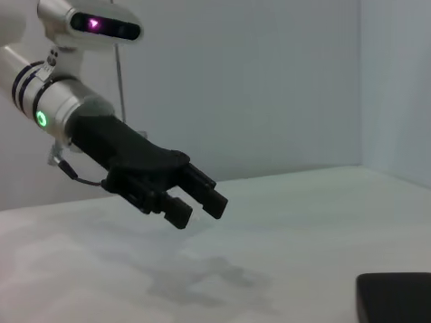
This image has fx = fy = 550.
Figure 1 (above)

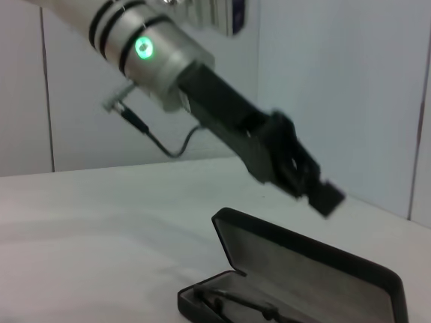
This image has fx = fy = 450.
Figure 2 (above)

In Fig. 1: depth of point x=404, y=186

about 82.7 cm

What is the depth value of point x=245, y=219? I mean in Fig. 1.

about 71.1 cm

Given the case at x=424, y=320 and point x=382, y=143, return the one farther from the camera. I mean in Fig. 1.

point x=382, y=143

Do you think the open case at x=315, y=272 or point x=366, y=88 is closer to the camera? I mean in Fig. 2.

the open case at x=315, y=272

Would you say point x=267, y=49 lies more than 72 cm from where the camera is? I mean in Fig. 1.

yep

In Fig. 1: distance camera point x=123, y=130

about 50.2 cm

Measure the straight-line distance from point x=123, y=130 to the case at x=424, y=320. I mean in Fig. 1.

about 29.5 cm

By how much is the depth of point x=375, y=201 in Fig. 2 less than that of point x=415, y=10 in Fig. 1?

10.4 cm

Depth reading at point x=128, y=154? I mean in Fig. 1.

about 46.6 cm

